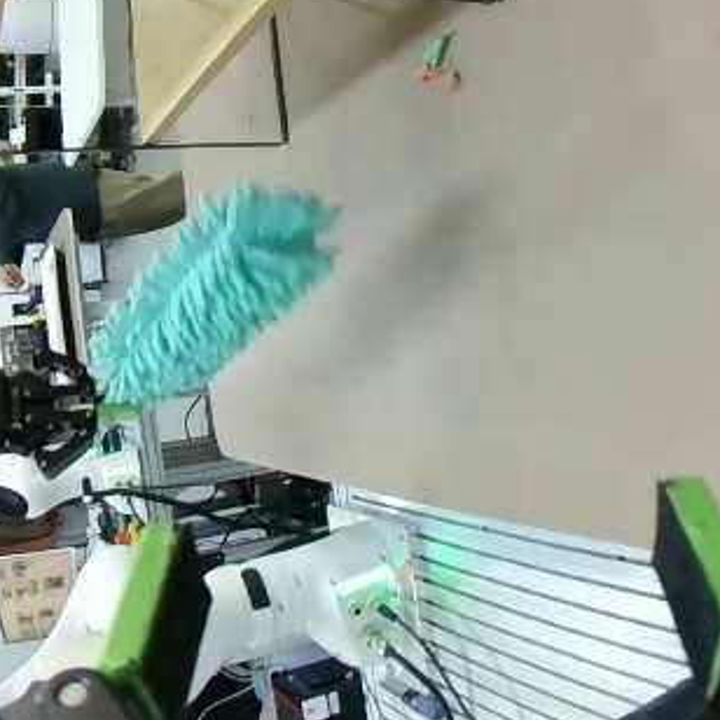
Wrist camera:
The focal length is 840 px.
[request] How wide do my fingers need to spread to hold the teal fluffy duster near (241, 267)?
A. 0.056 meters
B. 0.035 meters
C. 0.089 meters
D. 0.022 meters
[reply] C
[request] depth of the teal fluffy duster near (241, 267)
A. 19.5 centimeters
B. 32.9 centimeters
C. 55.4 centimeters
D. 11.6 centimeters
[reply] C
